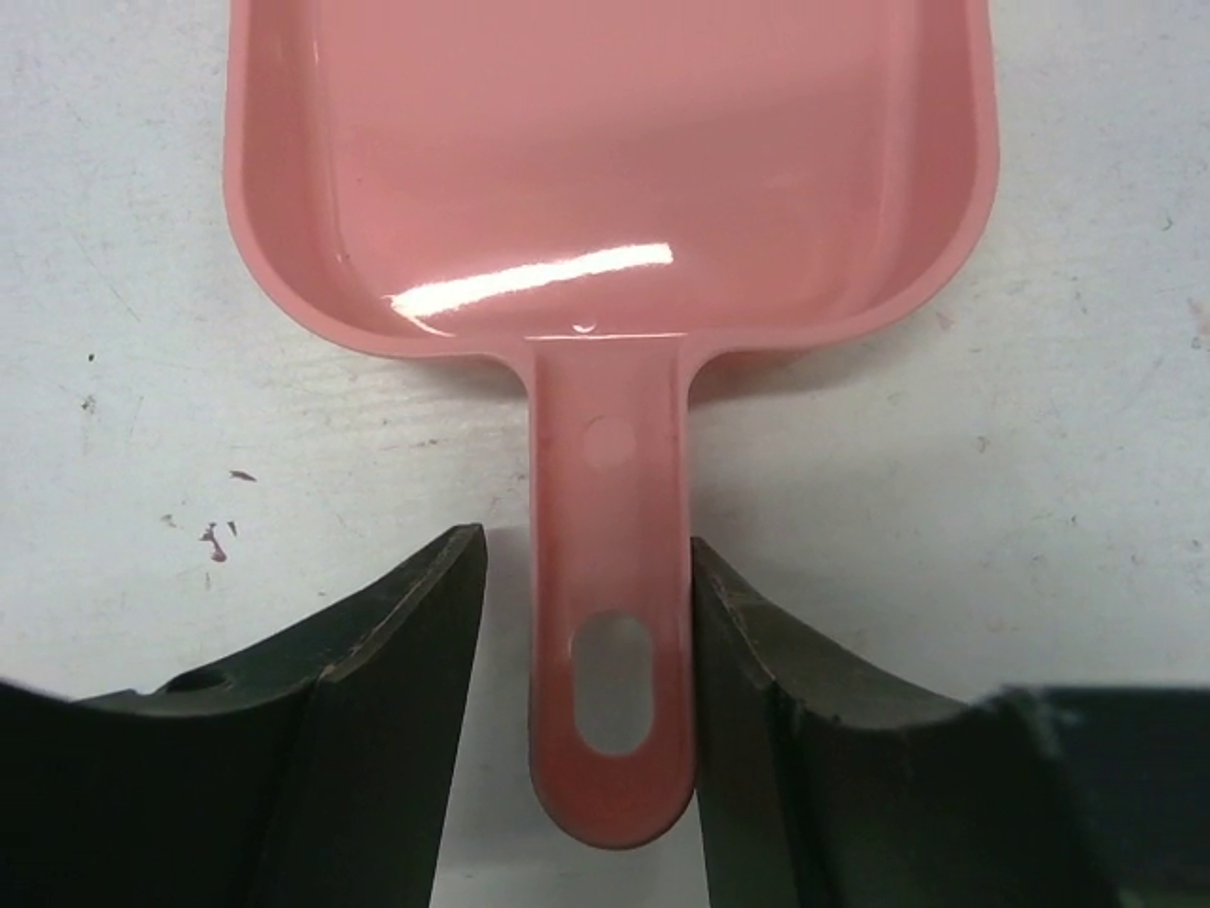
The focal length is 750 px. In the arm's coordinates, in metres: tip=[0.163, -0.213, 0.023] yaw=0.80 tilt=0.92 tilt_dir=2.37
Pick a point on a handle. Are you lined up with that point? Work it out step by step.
Handle: at (607, 398)
Where the gripper would land if lowered straight down: (576, 548)
Gap right in the picture: about 0.007 m
Gap up in the picture: about 0.027 m
Picture right, in the arm's axes = (cos(yaw), sin(yaw)) = (cos(0.80), sin(0.80)) = (0.697, 0.717)
Picture up, in the arm's axes = (-sin(yaw), cos(yaw)) = (-0.717, 0.697)
Move = gap right * picture right + gap up * picture up = 0.007 * (0.697, 0.717) + 0.027 * (-0.717, 0.697) = (-0.014, 0.024) m
Target = tip + move = (0.163, -0.213) + (-0.014, 0.024) = (0.149, -0.189) m
Length of the move = sqrt((-0.014)^2 + 0.024^2) = 0.028 m
Lined up (within 0.02 m)? 0.028 >= 0.02, so no
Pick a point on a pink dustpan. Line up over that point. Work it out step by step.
Pink dustpan: at (598, 193)
Where the gripper would land if lowered straight down: (576, 548)
Gap right in the picture: about 0.004 m
Gap up in the picture: about 0.075 m
Picture right, in the arm's axes = (cos(yaw), sin(yaw)) = (cos(0.80), sin(0.80)) = (0.697, 0.717)
Picture up, in the arm's axes = (-sin(yaw), cos(yaw)) = (-0.717, 0.697)
Move = gap right * picture right + gap up * picture up = 0.004 * (0.697, 0.717) + 0.075 * (-0.717, 0.697) = (-0.051, 0.055) m
Target = tip + move = (0.163, -0.213) + (-0.051, 0.055) = (0.112, -0.158) m
Length of the move = sqrt((-0.051)^2 + 0.055^2) = 0.075 m
Lined up already (within 0.02 m)? 0.075 >= 0.02, so no
